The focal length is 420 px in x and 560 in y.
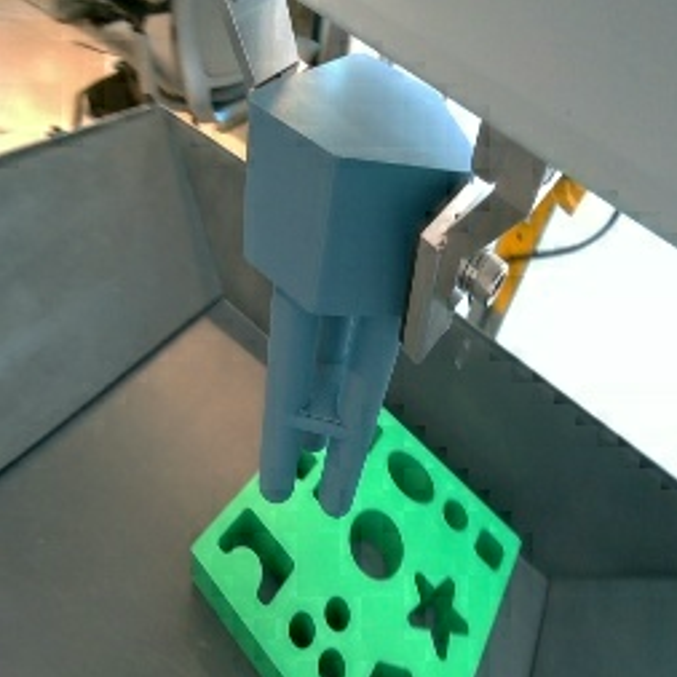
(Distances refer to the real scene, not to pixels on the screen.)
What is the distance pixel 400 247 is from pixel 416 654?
310 millimetres

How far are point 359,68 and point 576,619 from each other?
0.452 meters

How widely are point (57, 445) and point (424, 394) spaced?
1.321 feet

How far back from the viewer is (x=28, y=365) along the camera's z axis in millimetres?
422

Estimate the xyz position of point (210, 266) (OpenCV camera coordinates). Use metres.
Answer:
(-0.182, -0.077, 0.590)

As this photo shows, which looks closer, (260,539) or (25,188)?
(260,539)

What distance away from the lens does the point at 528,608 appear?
1.454ft

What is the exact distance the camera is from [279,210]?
0.133m

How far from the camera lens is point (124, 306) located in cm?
50.0

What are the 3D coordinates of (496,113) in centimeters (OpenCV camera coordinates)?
(2.7, -2.9, 7.2)

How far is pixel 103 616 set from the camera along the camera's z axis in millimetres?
355

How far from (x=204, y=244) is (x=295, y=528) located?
34.2 centimetres

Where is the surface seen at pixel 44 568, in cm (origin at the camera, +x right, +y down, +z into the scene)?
(-26.3, 15.4, 36.5)

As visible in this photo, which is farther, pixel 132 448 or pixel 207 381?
pixel 207 381

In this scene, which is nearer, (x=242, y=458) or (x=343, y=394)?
(x=343, y=394)

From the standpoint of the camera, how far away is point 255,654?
0.344 m

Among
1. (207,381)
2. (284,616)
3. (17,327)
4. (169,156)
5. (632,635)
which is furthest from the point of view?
(169,156)

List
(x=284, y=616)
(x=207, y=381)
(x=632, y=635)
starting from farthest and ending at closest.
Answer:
(x=207, y=381) → (x=632, y=635) → (x=284, y=616)

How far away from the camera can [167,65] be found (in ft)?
4.362

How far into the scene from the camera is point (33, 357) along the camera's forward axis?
16.77 inches

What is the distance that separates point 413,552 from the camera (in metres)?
0.396

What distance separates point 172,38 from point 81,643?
4.346 ft

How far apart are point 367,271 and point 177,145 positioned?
1.730ft
